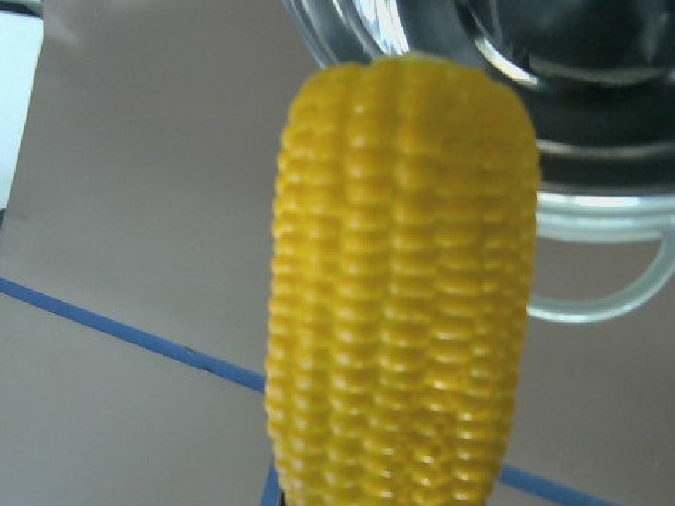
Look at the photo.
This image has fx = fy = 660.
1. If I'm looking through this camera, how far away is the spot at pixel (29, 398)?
16.2 in.
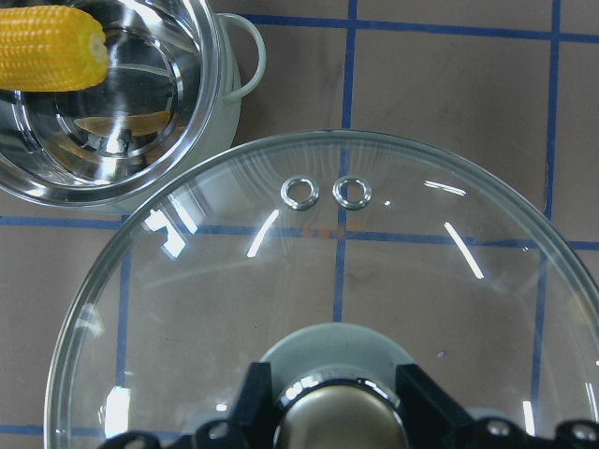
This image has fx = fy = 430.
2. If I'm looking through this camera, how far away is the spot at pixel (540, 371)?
17.4 in.
